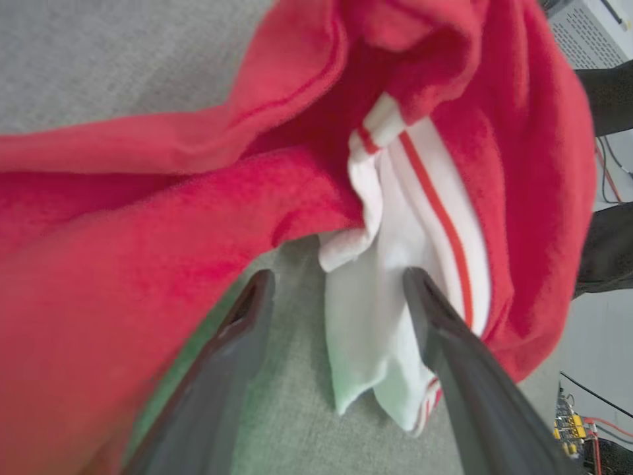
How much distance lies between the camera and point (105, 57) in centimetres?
13.1

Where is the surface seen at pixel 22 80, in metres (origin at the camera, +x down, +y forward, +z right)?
(-0.056, 0.117, -0.105)

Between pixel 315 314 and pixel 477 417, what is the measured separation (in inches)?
3.65

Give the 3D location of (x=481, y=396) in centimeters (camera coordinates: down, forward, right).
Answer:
(3.2, 6.2, 3.3)

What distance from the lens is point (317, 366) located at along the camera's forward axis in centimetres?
14.4

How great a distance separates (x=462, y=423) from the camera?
0.065 meters

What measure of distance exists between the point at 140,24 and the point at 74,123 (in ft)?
0.180

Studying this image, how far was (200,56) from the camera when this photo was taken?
148 mm

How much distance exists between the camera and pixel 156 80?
0.137 m

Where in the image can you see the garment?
[383,316]

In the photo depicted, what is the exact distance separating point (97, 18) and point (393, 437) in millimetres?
228

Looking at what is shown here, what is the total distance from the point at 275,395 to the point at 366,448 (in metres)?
0.055

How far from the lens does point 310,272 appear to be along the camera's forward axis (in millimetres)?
150

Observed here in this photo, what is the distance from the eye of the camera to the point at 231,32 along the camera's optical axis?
157mm

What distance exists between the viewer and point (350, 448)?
14.6cm
